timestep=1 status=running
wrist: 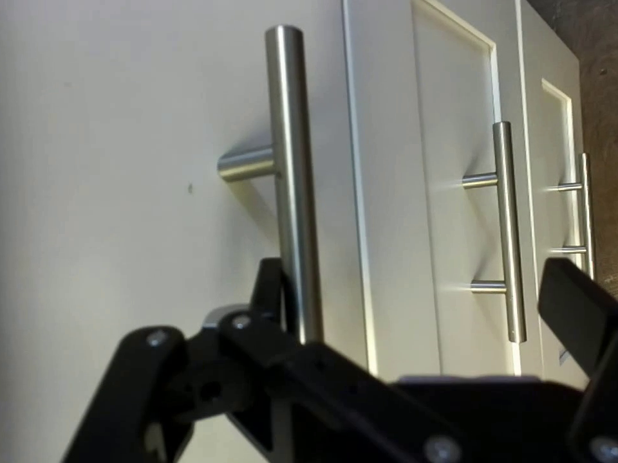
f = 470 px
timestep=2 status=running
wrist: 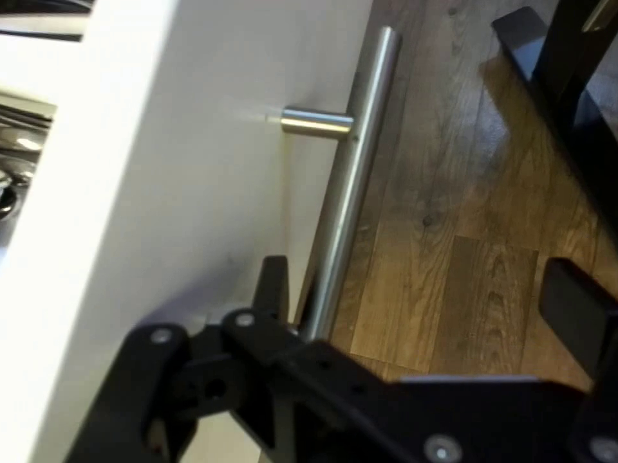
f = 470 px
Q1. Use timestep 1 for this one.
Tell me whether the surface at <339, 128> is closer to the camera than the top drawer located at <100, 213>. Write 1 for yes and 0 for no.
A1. 0

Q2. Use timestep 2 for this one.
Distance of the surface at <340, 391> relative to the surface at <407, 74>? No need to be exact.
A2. Approximately 1.01 m.

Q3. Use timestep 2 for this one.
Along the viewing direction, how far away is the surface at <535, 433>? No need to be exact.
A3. It's 0.08 m away.

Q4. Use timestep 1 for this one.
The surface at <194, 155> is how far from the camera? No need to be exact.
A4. That's 0.15 m.

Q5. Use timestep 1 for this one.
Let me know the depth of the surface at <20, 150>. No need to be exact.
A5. 0.12 m, roughly.

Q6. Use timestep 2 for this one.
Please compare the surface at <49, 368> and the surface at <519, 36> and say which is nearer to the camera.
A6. Going with the surface at <49, 368>.

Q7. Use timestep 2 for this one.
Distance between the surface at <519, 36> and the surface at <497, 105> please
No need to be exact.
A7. 0.15 m or so.

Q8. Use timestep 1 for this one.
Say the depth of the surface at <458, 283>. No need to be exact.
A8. It's roughly 0.32 m from the lens.

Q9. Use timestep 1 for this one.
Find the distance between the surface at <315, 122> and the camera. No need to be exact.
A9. The camera is 0.20 m from the surface at <315, 122>.

